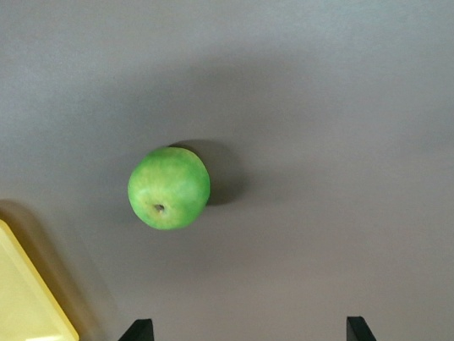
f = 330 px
The estimated depth of the apple from the camera is 11.8 inches.
The estimated width of the apple is 3.2 inches.
